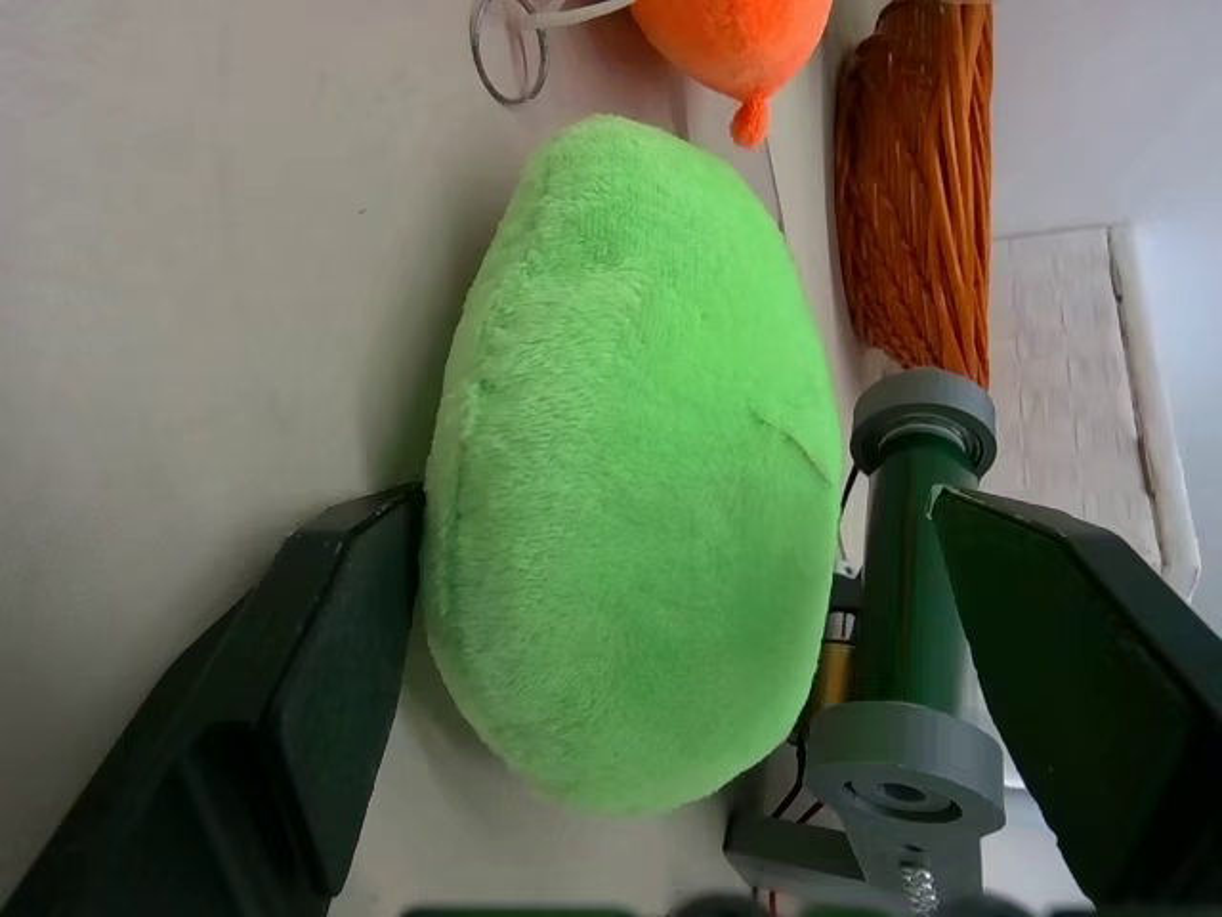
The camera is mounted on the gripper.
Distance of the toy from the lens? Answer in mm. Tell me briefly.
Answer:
About 94 mm from the camera.
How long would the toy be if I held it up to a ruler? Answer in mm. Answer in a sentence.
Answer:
That's around 97 mm.
